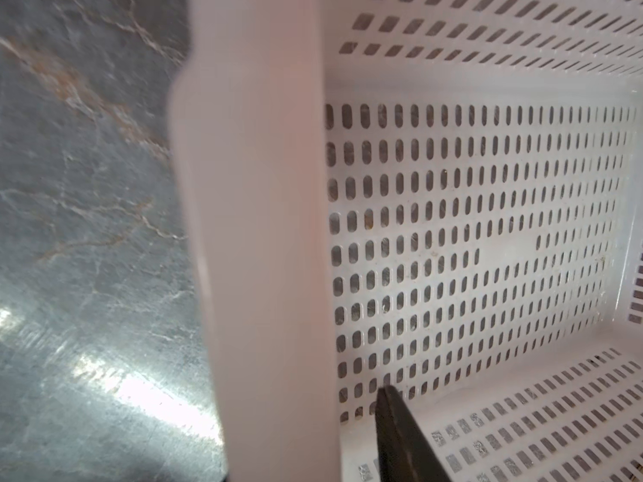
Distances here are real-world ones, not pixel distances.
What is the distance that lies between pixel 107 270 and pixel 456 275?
180 millimetres

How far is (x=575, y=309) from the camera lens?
0.749ft

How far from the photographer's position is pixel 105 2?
0.106 metres

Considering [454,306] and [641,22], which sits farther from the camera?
[454,306]

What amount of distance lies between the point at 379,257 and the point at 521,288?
123mm

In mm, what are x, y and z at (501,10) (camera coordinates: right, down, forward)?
(64, -77, 98)

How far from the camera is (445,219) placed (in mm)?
166

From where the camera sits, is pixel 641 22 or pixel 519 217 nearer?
pixel 641 22

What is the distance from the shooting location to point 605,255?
0.227 metres

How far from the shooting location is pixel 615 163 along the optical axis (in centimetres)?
20.8

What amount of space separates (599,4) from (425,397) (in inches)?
7.93

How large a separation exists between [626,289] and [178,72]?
355 mm

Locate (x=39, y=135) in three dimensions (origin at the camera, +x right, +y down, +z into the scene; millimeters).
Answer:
(-100, -35, 108)

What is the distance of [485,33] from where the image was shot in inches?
4.44

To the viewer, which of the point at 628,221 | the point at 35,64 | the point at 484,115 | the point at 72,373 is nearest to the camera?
the point at 35,64

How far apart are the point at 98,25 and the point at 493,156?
0.637 ft

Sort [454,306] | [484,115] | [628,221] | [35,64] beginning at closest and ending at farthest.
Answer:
[35,64]
[484,115]
[454,306]
[628,221]

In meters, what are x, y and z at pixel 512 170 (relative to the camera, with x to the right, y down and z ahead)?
(0.120, -0.041, 0.175)

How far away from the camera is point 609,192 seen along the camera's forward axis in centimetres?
21.2

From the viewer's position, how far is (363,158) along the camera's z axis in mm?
145

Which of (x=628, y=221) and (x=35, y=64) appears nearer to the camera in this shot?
(x=35, y=64)

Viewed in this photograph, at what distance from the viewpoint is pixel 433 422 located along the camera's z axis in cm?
17.9

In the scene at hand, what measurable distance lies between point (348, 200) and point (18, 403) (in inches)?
6.28
